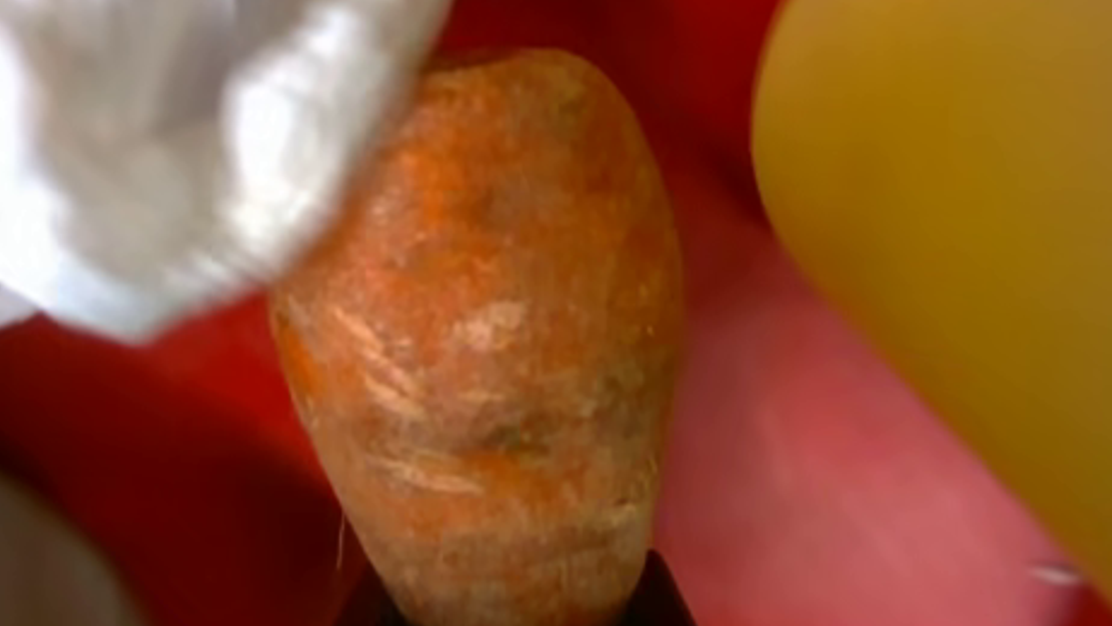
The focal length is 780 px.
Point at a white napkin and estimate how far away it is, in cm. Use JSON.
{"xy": [99, 61], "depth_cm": 7.7}
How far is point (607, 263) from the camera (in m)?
0.07
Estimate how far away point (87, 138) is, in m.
0.08
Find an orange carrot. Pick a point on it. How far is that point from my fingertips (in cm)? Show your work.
Where the fingertips would meet: at (513, 594), depth ≈ 9.5 cm
Orange carrot: at (480, 314), depth ≈ 6.2 cm
Ahead = object depth - fingertip depth = 6.2 - 9.5 = -3.3 cm
Right of the fingertips ≈ -0.2 cm
Down from the fingertips ≈ -3.4 cm
Total distance = sqrt(ahead^2 + right^2 + down^2) = sqrt((-3.3)^2 + (-0.2)^2 + (-3.4)^2) = 4.7 cm
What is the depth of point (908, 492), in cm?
12.6
